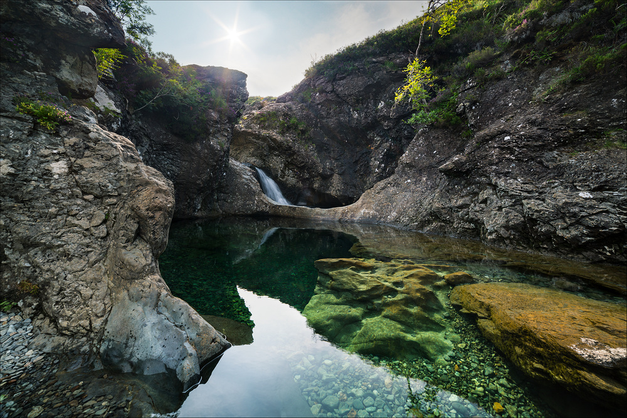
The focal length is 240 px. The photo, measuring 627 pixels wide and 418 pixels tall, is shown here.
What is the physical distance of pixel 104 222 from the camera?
3385 millimetres

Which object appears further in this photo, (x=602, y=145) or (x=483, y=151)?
(x=483, y=151)

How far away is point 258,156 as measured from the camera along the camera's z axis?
19969 mm

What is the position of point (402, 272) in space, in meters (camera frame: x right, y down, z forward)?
(2.06, 1.49, 5.68)

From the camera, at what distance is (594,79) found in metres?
7.68

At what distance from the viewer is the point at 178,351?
8.96 ft

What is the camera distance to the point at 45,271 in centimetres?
297

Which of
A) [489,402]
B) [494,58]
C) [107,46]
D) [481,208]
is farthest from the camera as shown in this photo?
[494,58]

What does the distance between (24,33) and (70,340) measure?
4796 mm

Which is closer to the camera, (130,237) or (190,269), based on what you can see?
(130,237)

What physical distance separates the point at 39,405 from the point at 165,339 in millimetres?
972

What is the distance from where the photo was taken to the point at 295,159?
19828 millimetres

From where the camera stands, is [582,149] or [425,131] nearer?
[582,149]

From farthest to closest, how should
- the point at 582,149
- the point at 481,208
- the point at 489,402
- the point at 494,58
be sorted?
1. the point at 494,58
2. the point at 481,208
3. the point at 582,149
4. the point at 489,402

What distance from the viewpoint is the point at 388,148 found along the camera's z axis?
18.5 m

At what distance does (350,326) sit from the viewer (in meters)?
3.92

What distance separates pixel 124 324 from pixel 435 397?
3.49 meters

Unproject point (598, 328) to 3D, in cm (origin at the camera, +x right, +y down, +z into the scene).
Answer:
(335, 141, 287)

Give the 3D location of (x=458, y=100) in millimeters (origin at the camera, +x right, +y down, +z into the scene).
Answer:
(7146, -5341, 12039)

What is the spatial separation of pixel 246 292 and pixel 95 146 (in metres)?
3.62

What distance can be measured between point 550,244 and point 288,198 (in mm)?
16312

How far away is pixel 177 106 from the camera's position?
12.5m

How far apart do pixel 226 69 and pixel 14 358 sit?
18.6m
